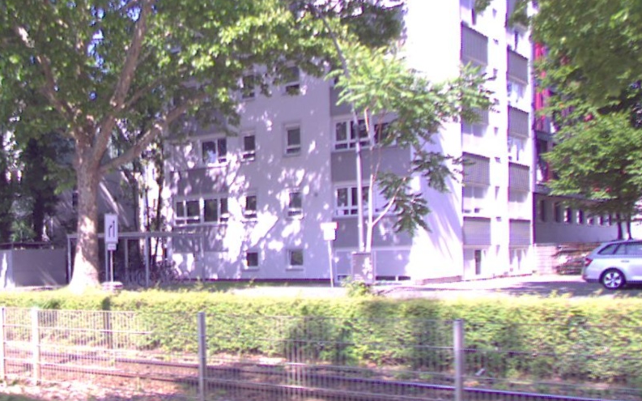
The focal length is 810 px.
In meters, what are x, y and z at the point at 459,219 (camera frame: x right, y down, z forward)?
(6.09, 0.88, 38.70)

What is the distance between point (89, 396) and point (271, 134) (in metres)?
30.8

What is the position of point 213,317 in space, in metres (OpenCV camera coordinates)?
(-1.54, 1.64, 11.49)

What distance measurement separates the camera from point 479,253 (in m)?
41.3

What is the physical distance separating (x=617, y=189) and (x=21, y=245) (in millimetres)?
31462

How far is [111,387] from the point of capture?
9.28m

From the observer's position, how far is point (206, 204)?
44748 mm

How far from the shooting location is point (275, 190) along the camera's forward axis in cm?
3879

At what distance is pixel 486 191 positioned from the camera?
42199 millimetres

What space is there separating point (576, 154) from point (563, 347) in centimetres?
3469

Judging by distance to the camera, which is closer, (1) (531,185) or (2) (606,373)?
(2) (606,373)

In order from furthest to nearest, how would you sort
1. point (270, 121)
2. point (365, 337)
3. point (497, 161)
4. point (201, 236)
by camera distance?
1. point (497, 161)
2. point (270, 121)
3. point (201, 236)
4. point (365, 337)

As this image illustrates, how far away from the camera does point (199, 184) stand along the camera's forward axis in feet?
135

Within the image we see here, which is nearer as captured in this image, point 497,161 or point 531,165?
point 497,161

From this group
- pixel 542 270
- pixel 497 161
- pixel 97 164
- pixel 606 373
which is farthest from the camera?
pixel 542 270

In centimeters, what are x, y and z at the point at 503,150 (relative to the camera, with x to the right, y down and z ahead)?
(911, -241, 4444)

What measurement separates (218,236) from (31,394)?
31629 mm

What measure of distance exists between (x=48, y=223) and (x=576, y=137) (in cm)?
2927

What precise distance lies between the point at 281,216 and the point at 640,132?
17.3 m

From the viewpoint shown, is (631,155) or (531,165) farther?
(531,165)

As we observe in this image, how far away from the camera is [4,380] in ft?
29.8

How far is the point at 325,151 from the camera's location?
123 ft

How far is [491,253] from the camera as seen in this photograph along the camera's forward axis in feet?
138
